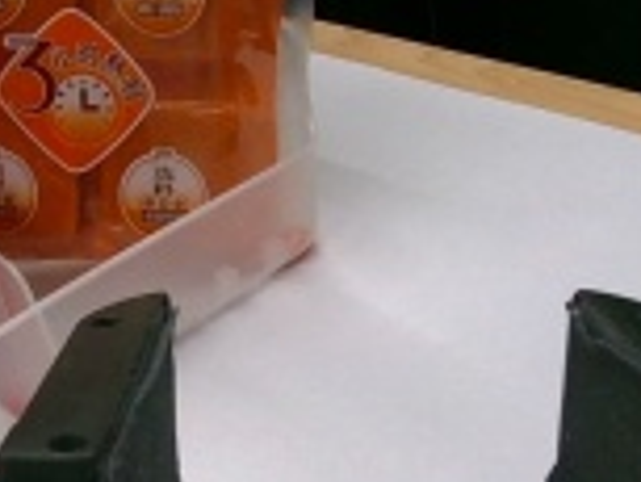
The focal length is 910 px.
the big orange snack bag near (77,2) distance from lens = 34 centimeters
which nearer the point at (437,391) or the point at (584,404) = the point at (584,404)
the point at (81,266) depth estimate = 37 centimeters
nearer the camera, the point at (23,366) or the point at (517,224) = the point at (23,366)
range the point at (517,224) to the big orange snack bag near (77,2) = 20 centimeters
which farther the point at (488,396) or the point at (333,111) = the point at (333,111)
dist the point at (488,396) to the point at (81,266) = 17 centimeters
